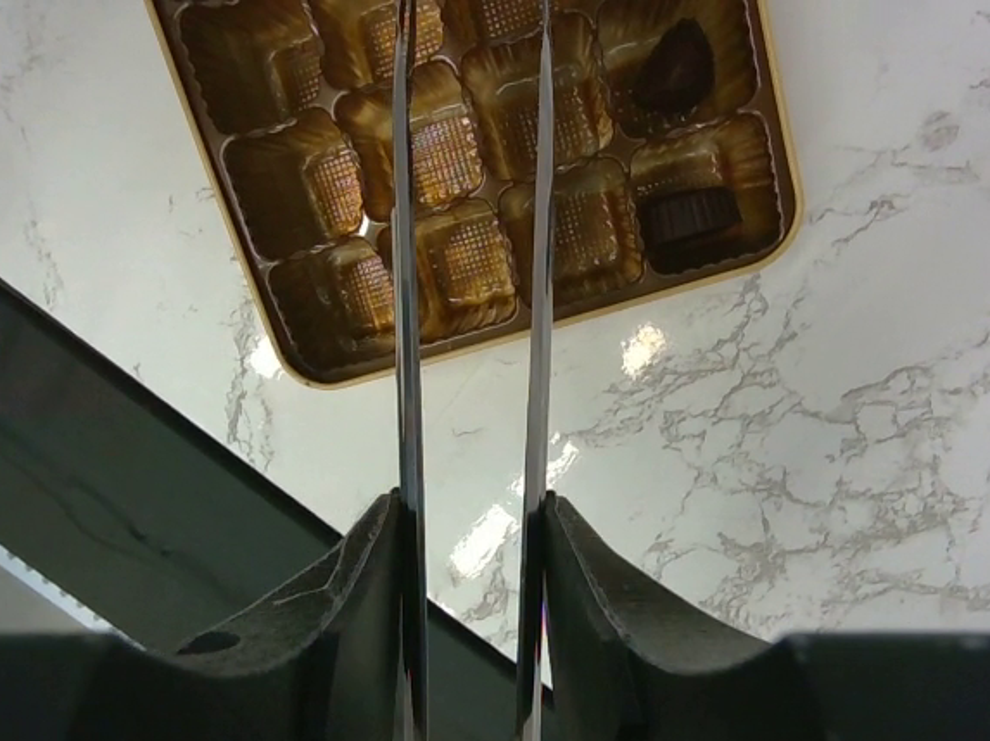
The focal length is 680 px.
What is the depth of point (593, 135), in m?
0.24
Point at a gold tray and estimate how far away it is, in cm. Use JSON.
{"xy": [280, 78], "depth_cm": 24.9}
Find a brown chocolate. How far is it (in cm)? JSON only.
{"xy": [676, 78], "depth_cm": 22.1}
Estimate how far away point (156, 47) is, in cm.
27.1
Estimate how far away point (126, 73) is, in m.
0.28
